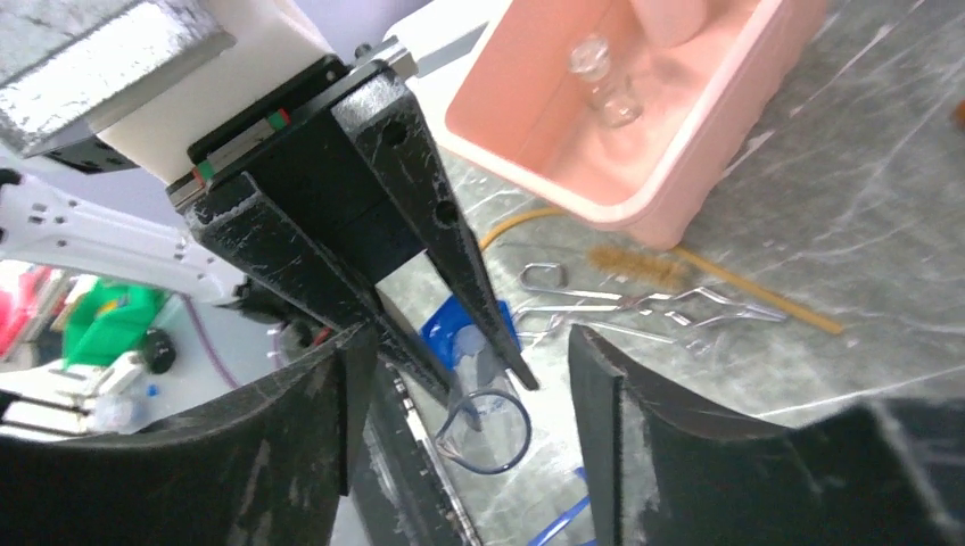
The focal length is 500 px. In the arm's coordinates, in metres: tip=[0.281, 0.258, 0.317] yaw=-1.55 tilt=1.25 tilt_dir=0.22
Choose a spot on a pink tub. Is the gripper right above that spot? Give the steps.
Pink tub: at (520, 127)
Going straight down, the gripper lands at: (681, 398)
Offset right in the image ≈ -0.105 m
Offset up in the image ≈ 0.252 m
Image right, in the arm's axes = (cos(yaw), sin(yaw)) = (cos(-1.55), sin(-1.55)) = (0.021, -1.000)
Image up, in the arm's axes = (-sin(yaw), cos(yaw)) = (1.000, 0.021)
Move = offset right × image right + offset up × image up = -0.105 × (0.021, -1.000) + 0.252 × (1.000, 0.021) = (0.250, 0.110) m
Target = tip + move = (0.281, 0.258) + (0.250, 0.110) = (0.531, 0.368) m
Length of the move = √(0.250² + 0.110²) = 0.273 m
Lined up (within 0.02 m)? 0.273 ≥ 0.02, so no
